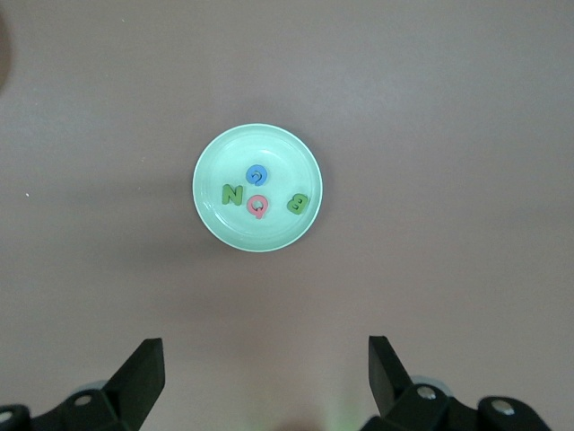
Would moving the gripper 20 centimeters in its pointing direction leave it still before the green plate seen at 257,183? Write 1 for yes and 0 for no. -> 1
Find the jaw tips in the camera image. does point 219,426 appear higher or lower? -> lower
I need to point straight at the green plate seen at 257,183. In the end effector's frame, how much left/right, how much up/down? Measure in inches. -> left: 1.4 inches, then up: 2.6 inches
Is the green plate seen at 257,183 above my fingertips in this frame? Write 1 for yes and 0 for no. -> 1
